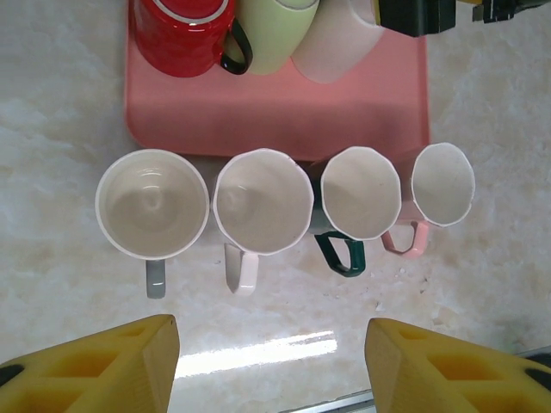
Cropping away the half of the image with the white mug @ column 151, row 195, which half would be kept, right or left?
Answer:
Right
Suppose a hand presses on the camera-view left side of the red mug @ column 182, row 46 and shoves it sideways; will the red mug @ column 182, row 46 go toward the gripper or away from the gripper?
Answer:
Toward the gripper
Would turning the camera left reduce the error in centring the grey handle @ column 156, row 281?
Answer:
Yes
If a tool sits on the right side of the grey handle @ column 156, row 281 in the camera's view and pushes it sideways, will the grey handle @ column 156, row 281 move away from the gripper?
Answer:
Yes
